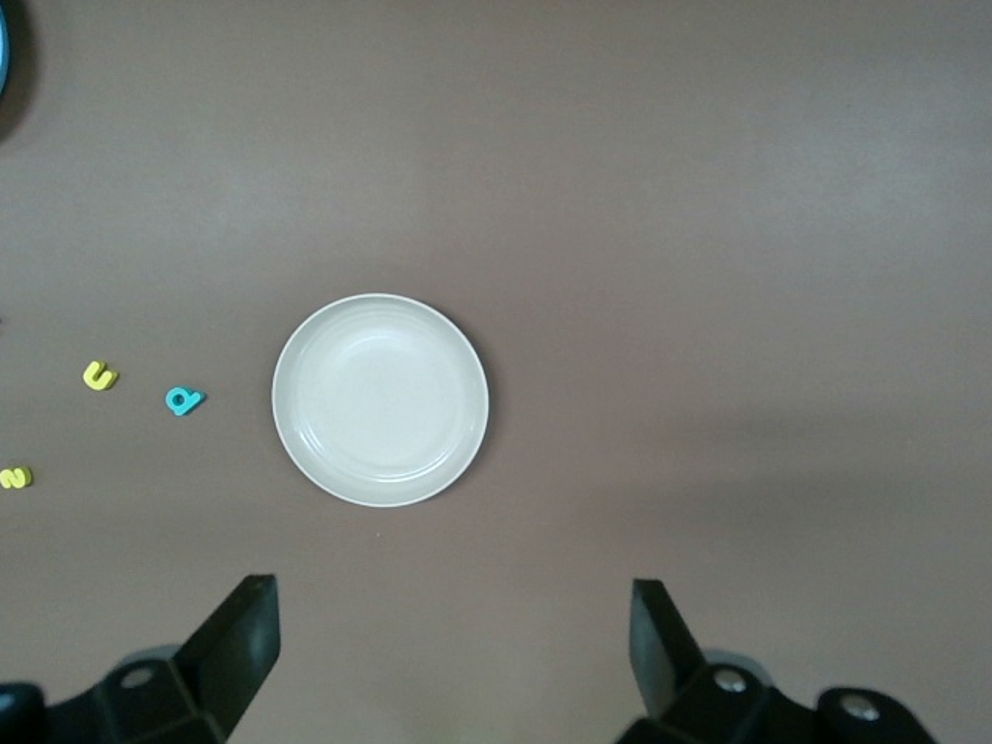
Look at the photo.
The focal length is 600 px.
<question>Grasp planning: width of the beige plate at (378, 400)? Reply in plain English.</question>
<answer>Around 19.9 centimetres, I'd say.</answer>
